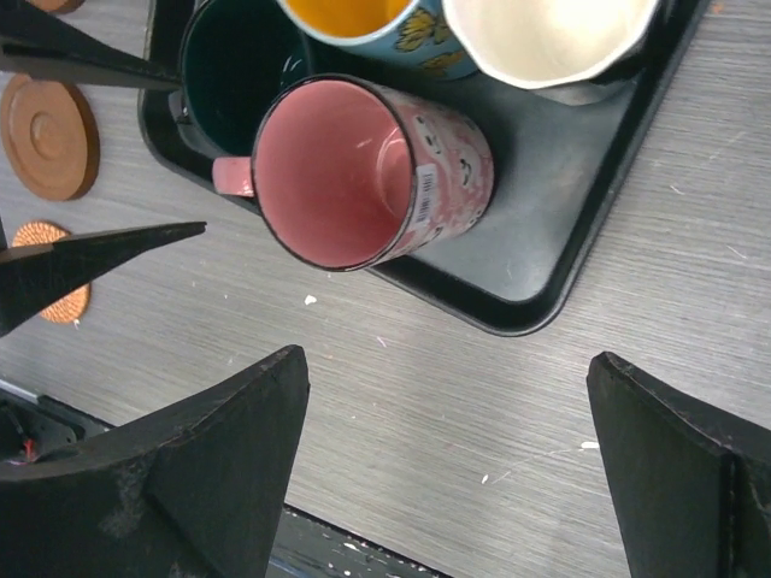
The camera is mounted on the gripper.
(1) What is the current distance between the fingertips and the pink mug at column 366, row 171?
A. 77 mm
B. 153 mm
C. 108 mm
D. 215 mm
Solution: D
(2) Is the target, the black tray at column 496, row 276, left or right of where the fingers are?
A. right
B. left
Solution: A
(3) How deep is the black tray at column 496, row 276 relative to the fingertips, in the gripper's pointing direction?
A. 145 mm
B. 295 mm
Solution: A
